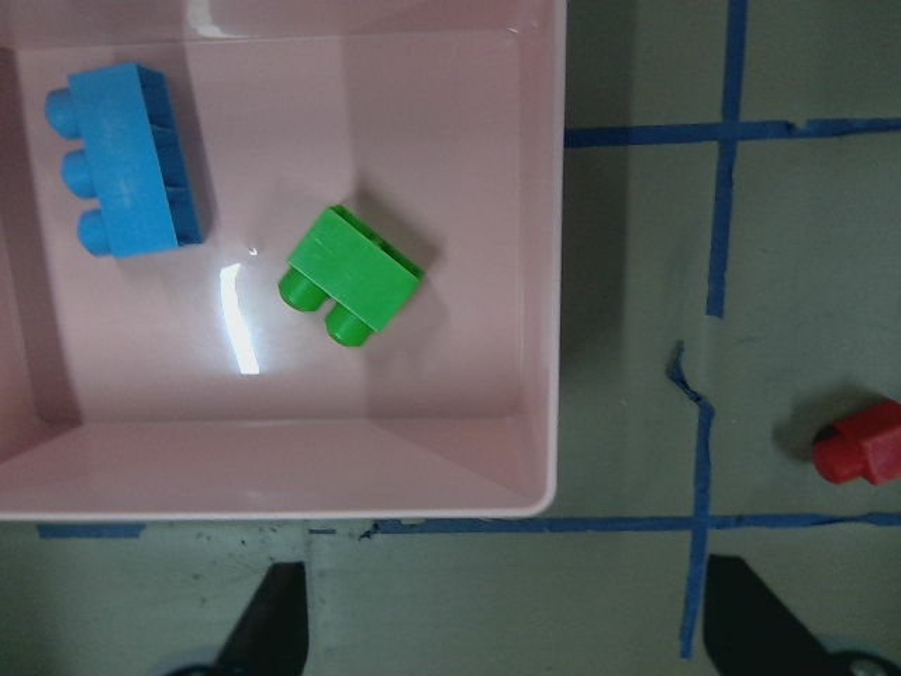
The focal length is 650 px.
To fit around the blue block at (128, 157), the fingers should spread 6.1 centimetres.
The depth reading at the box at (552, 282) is 27.9 centimetres.
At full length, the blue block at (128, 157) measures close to 9.3 centimetres.
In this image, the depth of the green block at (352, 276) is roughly 34.7 centimetres.
